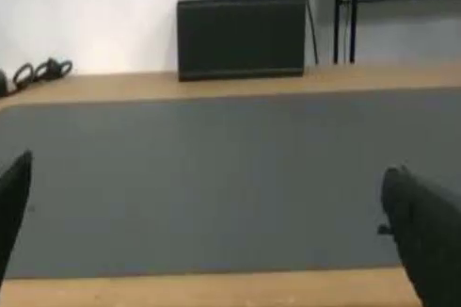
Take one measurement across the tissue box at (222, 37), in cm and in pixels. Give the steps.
Real size: about 19.5 cm
Endpoints: (178, 40), (304, 34)
Size in the image = sqrt((304 - 178)^2 + (40 - 34)^2) = 126 px
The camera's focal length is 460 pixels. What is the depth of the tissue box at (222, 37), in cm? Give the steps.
Distance = focal length * real size / size in the image = 460 * 19.5 / 126 = 71.2 cm
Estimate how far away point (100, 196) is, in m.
0.331
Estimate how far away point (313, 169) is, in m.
0.355
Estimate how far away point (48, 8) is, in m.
0.836
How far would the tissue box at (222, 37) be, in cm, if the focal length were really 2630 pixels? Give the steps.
Distance = focal length * real size / size in the image = 2630 * 19.5 / 126 = 407.0 cm
